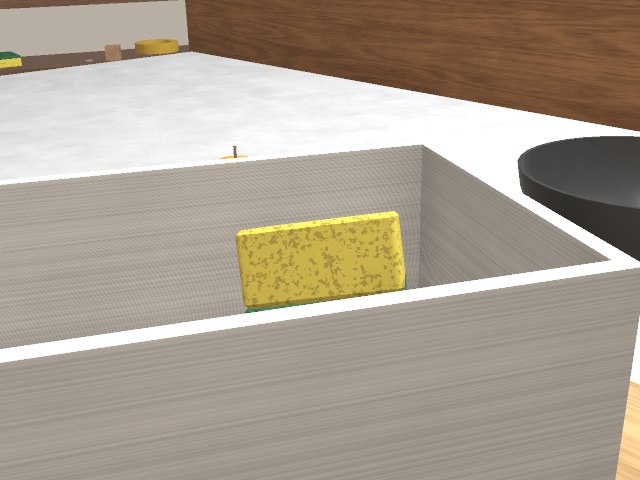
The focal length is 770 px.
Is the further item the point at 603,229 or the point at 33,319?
the point at 603,229

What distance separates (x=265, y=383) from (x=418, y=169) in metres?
0.234

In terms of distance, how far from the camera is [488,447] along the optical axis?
0.964ft

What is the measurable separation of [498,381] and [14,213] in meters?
0.264

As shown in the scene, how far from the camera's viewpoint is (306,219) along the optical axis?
17.70 inches

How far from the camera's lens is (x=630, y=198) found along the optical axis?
648 millimetres

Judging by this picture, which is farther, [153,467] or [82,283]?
[82,283]

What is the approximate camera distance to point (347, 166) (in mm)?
445

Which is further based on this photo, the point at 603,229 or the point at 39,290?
the point at 603,229

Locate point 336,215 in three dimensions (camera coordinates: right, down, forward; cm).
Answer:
(1.0, -1.4, 45.4)

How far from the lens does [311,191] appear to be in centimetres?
44.4

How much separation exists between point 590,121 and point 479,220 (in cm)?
68.2

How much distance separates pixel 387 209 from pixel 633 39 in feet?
2.031

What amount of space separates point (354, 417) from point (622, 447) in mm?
176

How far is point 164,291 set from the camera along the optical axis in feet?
1.448

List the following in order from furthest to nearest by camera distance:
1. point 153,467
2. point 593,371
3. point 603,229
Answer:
point 603,229
point 593,371
point 153,467

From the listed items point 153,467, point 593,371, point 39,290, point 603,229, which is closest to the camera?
point 153,467

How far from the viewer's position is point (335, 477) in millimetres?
279

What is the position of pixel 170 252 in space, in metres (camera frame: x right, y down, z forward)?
(-0.084, 0.007, 0.434)

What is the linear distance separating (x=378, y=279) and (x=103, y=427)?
0.391ft

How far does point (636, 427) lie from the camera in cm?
39.1

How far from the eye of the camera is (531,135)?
37.31 inches

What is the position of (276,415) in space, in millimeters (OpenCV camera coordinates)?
(-15, 60, 262)
